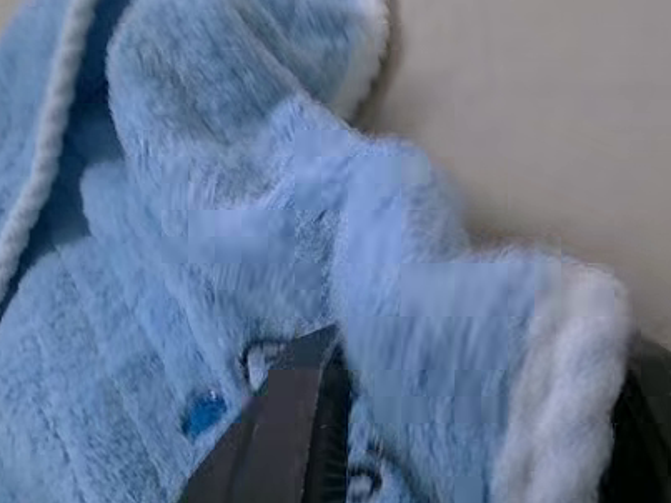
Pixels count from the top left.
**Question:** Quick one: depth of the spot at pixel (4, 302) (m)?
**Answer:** 0.162 meters from the camera.

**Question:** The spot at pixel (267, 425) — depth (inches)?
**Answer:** Estimated at 2.7 inches.

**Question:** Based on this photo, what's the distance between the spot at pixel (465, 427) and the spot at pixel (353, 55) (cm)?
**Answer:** Just about 10.1 centimeters.

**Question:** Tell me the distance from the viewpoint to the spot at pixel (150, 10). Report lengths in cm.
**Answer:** I'd estimate 12.9 centimeters.

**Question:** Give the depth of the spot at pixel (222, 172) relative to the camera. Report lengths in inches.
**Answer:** Close to 4.6 inches.

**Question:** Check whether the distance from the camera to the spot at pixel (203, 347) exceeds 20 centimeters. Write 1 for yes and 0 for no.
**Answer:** 0

